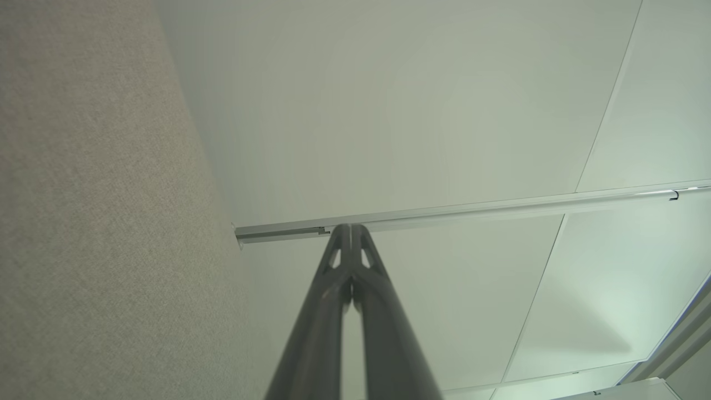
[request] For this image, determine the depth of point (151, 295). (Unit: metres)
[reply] 0.223 metres
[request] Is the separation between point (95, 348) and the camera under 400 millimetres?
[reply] yes
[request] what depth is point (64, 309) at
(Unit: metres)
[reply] 0.149 metres
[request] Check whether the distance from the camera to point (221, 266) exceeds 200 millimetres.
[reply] yes
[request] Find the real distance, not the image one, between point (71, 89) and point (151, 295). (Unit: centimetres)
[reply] 16.3 centimetres
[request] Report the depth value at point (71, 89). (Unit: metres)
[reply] 0.171 metres
